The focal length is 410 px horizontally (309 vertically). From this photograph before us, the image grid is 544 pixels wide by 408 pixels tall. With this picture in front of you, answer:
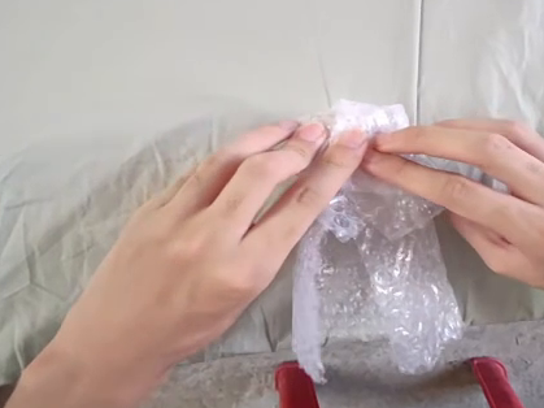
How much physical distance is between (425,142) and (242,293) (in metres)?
0.11

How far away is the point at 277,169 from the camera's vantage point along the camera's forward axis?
6.32 inches

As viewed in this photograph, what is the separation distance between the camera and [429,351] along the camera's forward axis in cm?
20.1

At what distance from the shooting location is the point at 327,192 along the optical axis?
17.0 centimetres

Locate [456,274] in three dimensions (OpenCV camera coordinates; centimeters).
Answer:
(10.7, 5.3, 23.8)

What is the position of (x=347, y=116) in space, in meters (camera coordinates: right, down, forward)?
(0.036, -0.055, 0.184)

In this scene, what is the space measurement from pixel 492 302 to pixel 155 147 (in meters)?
0.22

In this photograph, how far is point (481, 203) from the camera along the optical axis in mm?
155

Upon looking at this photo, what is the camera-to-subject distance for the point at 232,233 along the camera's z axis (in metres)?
0.16

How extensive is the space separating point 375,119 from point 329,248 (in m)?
0.10

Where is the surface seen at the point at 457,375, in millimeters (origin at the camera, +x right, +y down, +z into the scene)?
(319, 377, 743)

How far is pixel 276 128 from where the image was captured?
19.1 cm

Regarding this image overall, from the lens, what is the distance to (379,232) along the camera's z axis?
0.19m

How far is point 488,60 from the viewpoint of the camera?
21.8cm

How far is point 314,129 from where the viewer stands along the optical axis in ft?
0.61
